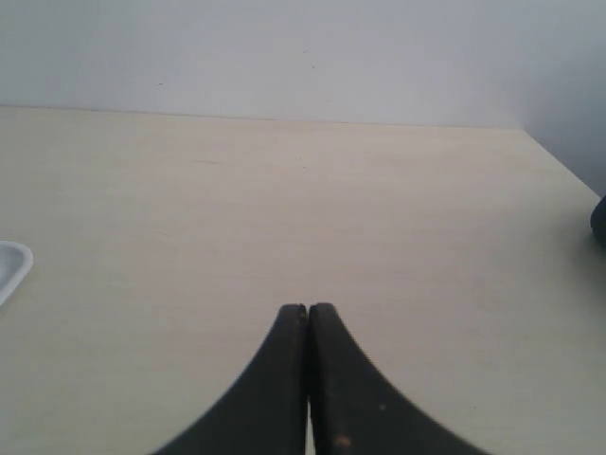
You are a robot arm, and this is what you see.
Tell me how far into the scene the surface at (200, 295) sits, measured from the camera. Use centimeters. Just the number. 37.5
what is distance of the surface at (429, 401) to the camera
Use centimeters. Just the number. 31.1
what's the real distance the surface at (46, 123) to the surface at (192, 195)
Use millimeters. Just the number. 259
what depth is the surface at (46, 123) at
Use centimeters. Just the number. 61.0
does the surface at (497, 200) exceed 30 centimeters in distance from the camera Yes
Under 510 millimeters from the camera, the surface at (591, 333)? Yes
